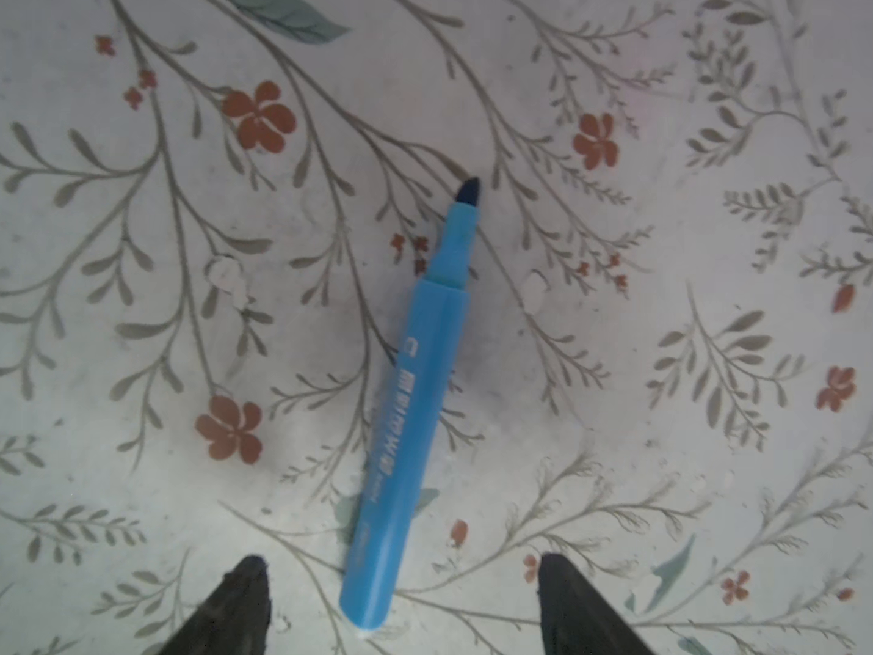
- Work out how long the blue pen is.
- 119 millimeters
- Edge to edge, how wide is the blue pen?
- 14 millimeters
